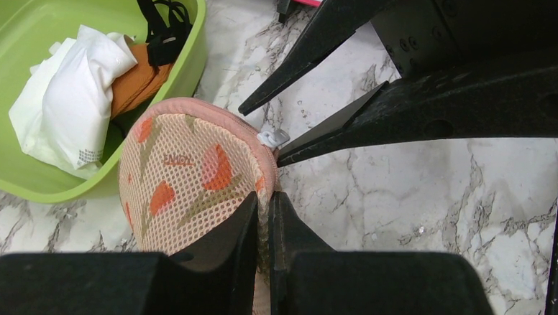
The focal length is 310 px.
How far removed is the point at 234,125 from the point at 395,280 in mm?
127

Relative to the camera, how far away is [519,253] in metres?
0.279

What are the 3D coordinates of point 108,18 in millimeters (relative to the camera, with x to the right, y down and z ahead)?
(-241, -197, 440)

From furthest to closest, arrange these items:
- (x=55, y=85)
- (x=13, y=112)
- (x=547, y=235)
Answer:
(x=13, y=112)
(x=55, y=85)
(x=547, y=235)

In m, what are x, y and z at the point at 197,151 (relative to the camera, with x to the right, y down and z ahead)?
(-0.045, -0.003, 0.173)

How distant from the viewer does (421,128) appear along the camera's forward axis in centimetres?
10.4

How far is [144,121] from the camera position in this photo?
0.199 meters

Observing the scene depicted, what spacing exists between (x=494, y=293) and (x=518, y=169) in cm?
12.3

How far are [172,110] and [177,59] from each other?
5.62 inches

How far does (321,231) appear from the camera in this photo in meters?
0.307

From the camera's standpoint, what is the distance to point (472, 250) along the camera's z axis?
0.285 meters

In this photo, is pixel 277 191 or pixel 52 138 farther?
pixel 52 138

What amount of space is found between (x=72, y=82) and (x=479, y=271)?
1.375 ft

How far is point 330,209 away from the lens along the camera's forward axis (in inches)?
12.36

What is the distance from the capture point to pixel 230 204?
0.157 meters

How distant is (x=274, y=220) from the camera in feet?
0.347

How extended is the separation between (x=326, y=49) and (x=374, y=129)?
0.034 meters

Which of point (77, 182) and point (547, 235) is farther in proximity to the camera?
point (77, 182)

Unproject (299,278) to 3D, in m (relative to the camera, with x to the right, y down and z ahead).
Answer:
(0.002, 0.013, 0.032)

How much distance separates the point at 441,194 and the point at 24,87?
0.508m

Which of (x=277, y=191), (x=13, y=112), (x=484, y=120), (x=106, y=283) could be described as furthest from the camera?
(x=13, y=112)

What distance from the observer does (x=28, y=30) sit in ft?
1.494

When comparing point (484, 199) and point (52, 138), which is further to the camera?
point (52, 138)
